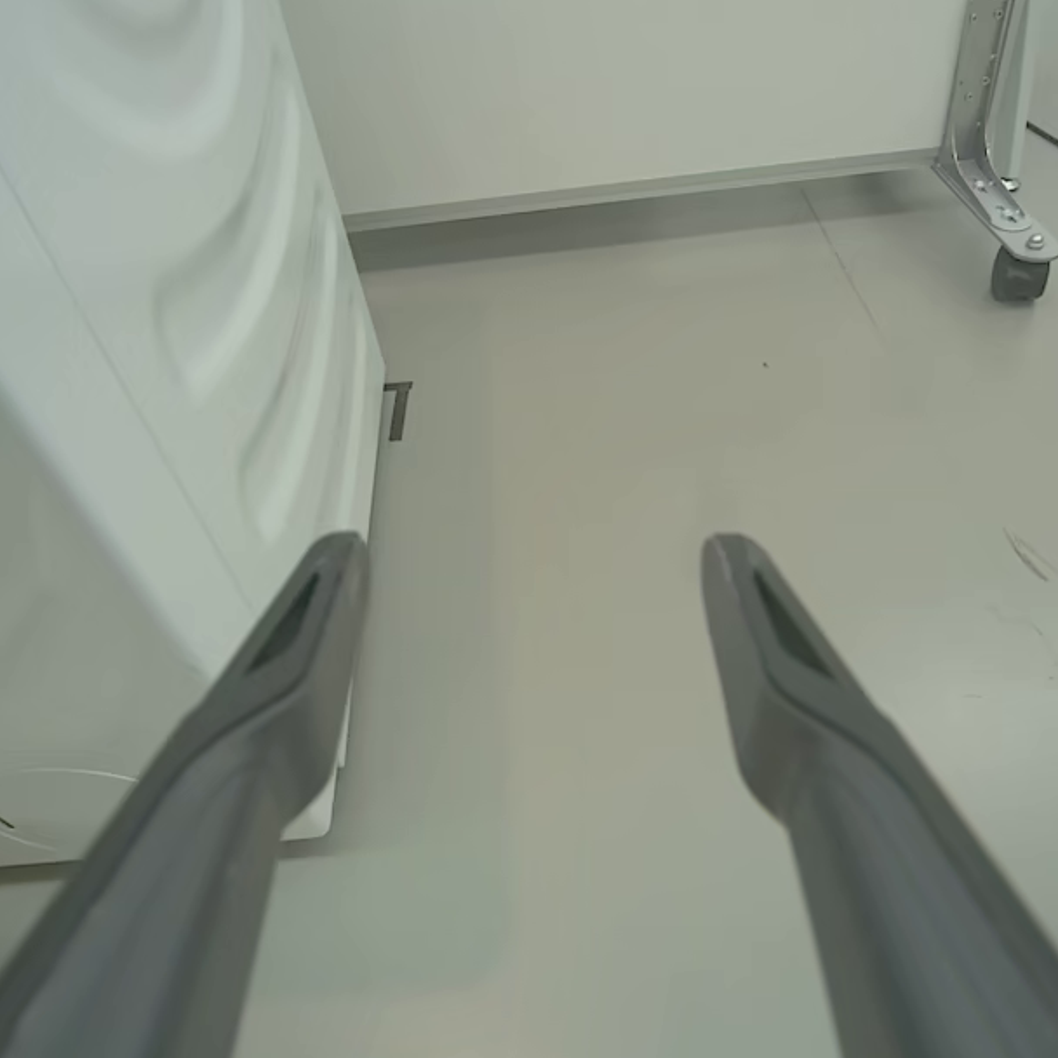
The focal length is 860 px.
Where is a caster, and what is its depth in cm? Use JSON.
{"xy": [1015, 279], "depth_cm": 72.1}
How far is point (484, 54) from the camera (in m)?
0.730
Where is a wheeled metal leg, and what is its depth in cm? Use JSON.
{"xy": [984, 188], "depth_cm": 77.3}
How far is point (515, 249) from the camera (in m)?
0.892
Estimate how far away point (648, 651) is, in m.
0.533
